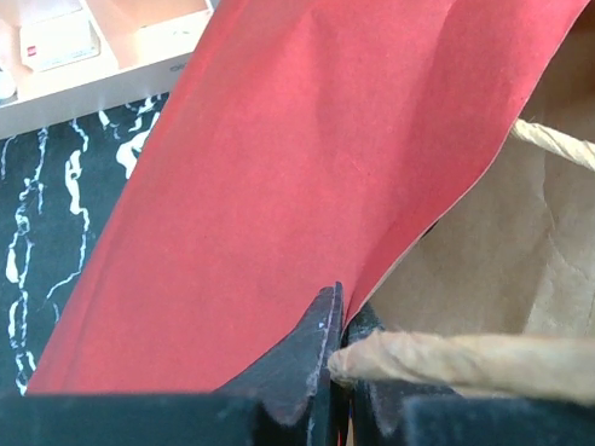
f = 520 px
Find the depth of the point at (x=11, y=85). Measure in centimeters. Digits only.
41.1

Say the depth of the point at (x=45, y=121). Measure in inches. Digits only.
17.6

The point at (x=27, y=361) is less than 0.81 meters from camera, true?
Yes.

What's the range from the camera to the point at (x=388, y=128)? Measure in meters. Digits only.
0.152

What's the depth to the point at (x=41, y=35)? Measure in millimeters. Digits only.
421

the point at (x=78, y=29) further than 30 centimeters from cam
Yes.

